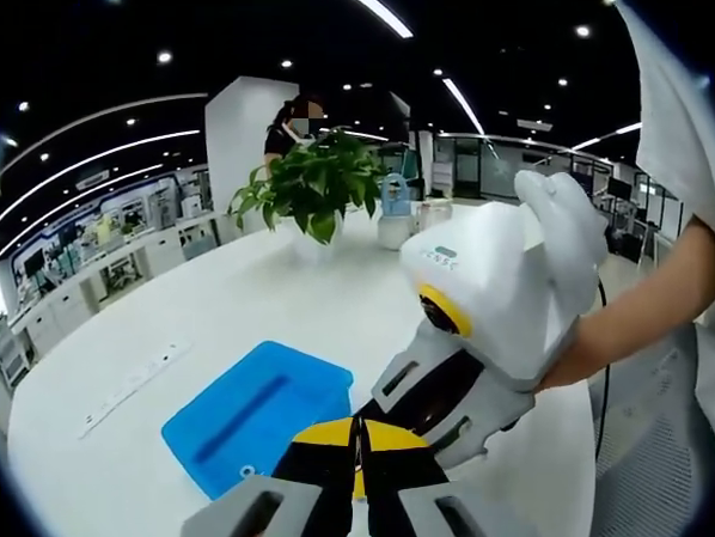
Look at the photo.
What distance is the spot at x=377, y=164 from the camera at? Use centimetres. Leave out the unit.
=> 61.5
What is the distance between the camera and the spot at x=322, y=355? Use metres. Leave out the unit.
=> 0.324
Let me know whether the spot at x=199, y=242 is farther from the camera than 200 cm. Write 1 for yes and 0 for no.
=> 1
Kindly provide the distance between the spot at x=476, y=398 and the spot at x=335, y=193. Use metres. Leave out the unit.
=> 0.525
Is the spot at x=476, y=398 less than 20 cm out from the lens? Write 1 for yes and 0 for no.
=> 1
